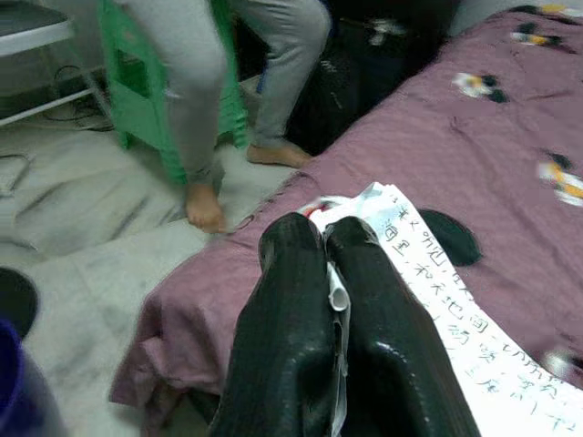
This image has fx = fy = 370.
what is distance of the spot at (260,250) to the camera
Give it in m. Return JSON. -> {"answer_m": 0.09}
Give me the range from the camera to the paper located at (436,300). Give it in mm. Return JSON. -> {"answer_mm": 109}
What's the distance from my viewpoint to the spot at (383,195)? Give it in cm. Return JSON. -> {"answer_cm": 11}
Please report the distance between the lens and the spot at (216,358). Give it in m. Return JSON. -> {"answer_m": 0.35}
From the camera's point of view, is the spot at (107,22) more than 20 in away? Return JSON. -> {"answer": true}
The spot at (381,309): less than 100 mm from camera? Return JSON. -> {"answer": true}
